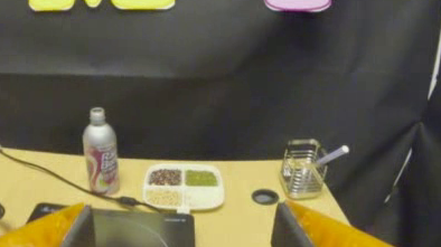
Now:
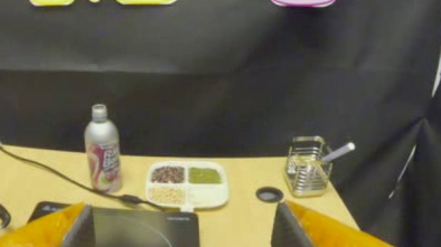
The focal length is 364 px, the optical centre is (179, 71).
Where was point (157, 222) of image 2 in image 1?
[154, 224]
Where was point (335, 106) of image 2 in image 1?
[330, 110]
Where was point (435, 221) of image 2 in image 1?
[432, 223]
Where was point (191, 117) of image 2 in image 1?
[189, 121]
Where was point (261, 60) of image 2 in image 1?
[257, 65]
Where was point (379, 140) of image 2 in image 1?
[375, 143]
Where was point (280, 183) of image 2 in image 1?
[276, 186]
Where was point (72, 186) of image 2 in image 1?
[70, 187]
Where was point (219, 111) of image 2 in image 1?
[216, 114]
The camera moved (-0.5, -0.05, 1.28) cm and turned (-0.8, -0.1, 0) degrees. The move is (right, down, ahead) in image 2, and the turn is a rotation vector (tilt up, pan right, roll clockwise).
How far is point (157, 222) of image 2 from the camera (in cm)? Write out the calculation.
Match in image 1: (154, 224)
Lens distortion: too large to triangulate
Depth ≈ 52.3 cm
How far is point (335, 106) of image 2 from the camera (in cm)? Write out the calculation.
Match in image 1: (330, 110)
Lens distortion: too large to triangulate
Depth ≈ 84.9 cm
